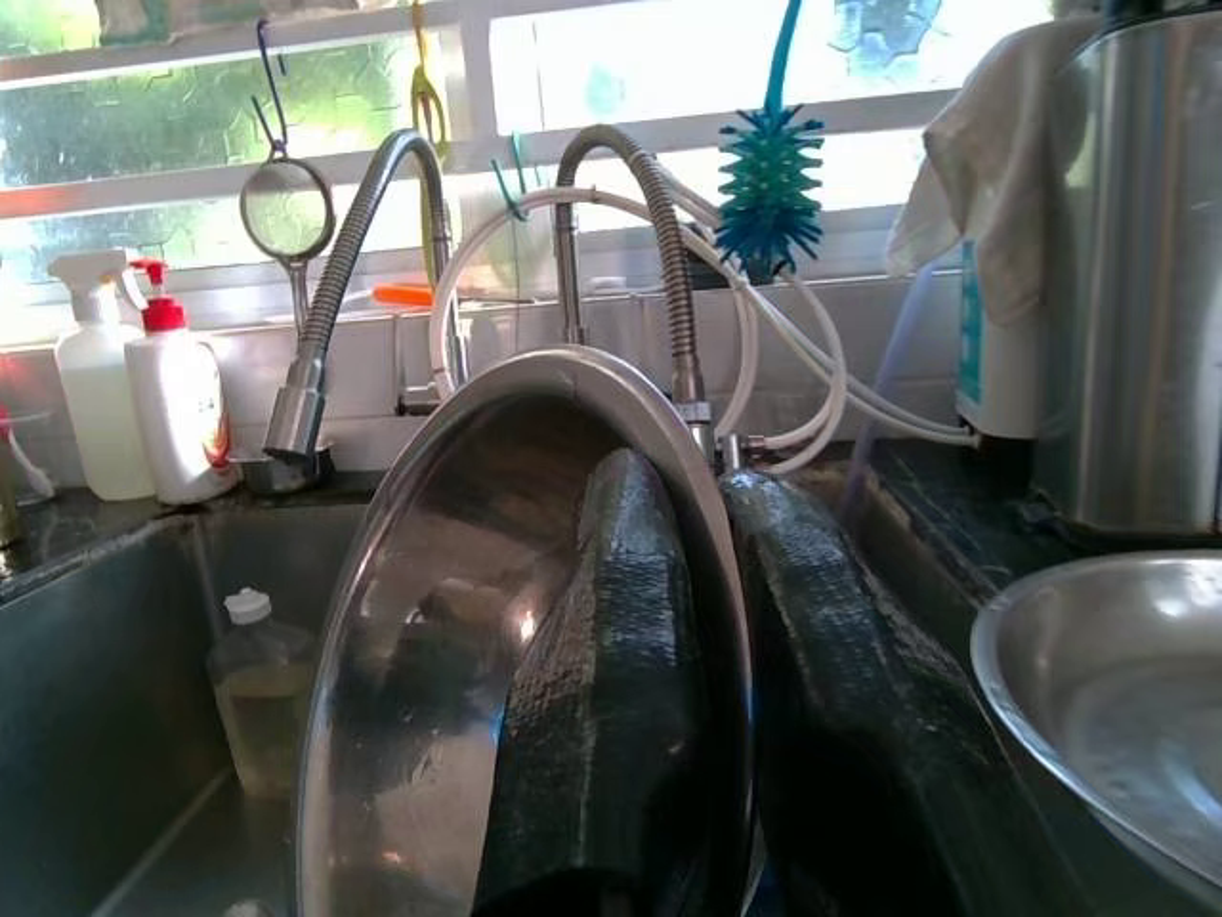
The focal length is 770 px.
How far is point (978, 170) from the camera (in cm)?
46.9
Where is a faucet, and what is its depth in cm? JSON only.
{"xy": [294, 425], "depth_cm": 38.5}
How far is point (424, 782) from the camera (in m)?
0.176
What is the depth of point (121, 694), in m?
0.541
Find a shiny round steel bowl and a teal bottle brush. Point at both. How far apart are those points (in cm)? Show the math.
Shiny round steel bowl: at (1096, 654), depth ≈ 25.9 cm
Teal bottle brush: at (770, 214), depth ≈ 41.6 cm
Difference across the image ≈ 21.3 cm
Depth difference = 41.6 − 25.9 = 15.7 cm
Total distance = √(difference across the image² + depth difference²) = √(21.3² + 15.7²) = 26.5 cm
